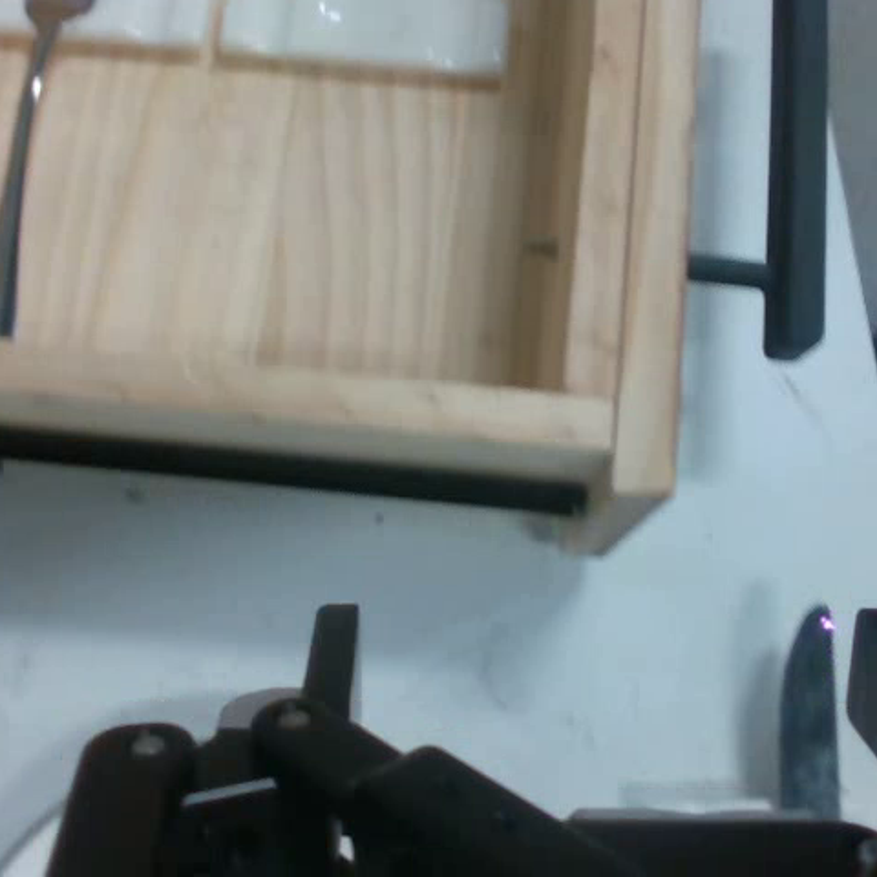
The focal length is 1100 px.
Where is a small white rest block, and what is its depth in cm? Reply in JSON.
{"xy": [455, 37], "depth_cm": 43.2}
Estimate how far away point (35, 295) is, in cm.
41.2
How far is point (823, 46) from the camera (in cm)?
38.7
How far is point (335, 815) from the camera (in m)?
0.12
